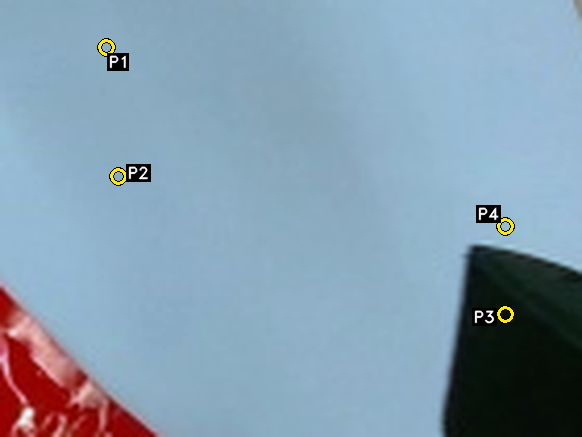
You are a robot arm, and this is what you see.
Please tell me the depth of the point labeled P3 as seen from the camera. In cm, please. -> About 9.3 centimeters.
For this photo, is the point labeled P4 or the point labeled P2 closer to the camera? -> The point labeled P2.
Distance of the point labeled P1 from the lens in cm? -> About 32.7 centimeters.
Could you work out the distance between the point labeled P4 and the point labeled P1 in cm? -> About 18.4 centimeters.
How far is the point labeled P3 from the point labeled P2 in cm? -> About 24.0 centimeters.
